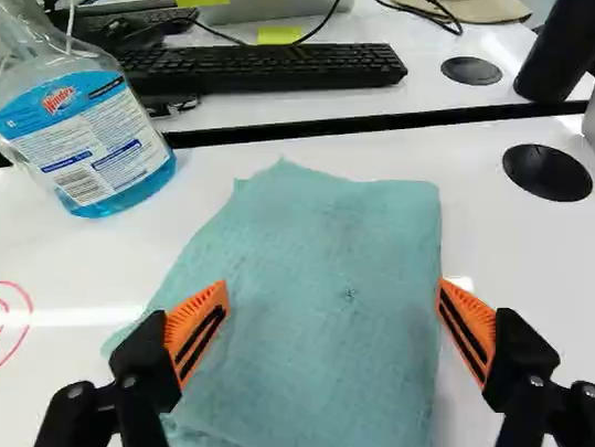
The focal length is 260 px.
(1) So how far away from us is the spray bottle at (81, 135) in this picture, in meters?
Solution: 0.223 meters, roughly.
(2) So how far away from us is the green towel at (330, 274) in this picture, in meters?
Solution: 0.197 meters, roughly.
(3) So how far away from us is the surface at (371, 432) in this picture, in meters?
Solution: 0.141 meters, roughly.
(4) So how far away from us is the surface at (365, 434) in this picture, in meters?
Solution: 0.141 meters, roughly.
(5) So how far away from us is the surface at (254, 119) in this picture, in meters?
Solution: 0.346 meters, roughly.
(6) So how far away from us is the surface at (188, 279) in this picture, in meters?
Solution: 0.214 meters, roughly.
